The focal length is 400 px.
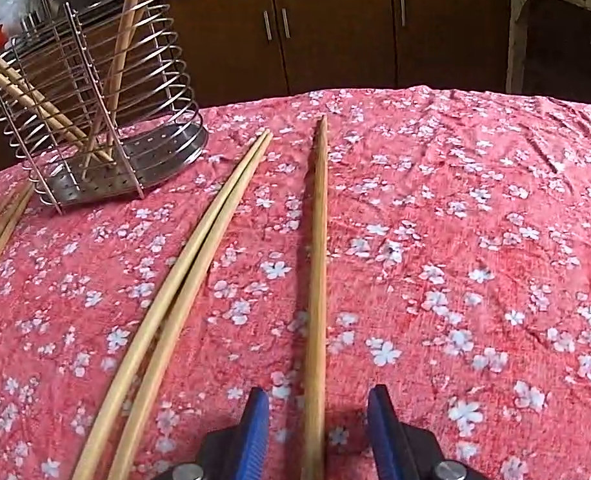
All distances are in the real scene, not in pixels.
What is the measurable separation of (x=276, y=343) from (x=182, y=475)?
78mm

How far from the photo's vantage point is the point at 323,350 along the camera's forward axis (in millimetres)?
137

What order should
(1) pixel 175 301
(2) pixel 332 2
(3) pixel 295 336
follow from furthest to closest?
1. (2) pixel 332 2
2. (1) pixel 175 301
3. (3) pixel 295 336

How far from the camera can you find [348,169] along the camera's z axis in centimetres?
23.4

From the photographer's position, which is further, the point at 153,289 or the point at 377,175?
the point at 377,175

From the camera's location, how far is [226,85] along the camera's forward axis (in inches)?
52.11

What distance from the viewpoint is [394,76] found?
1.280 meters

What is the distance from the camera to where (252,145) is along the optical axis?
0.894 ft

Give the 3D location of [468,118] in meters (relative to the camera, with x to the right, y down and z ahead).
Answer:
(0.129, -0.097, 0.273)

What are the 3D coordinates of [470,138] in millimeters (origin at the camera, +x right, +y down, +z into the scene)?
(118, -74, 250)

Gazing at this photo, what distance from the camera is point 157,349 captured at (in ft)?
0.478

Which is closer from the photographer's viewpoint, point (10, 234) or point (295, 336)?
point (295, 336)

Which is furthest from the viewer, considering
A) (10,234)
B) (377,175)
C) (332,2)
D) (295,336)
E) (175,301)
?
(332,2)

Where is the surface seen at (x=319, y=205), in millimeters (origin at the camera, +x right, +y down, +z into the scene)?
(12, -17, 201)

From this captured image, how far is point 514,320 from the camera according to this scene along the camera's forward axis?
136 mm

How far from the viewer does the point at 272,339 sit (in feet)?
0.486

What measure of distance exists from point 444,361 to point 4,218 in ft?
1.137

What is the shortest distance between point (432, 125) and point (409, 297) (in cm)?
16.8

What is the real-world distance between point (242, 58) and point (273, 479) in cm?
135.6

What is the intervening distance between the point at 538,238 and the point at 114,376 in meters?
0.206

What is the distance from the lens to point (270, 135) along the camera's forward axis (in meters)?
0.279

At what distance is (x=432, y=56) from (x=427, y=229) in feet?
4.172

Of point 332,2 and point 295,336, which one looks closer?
point 295,336
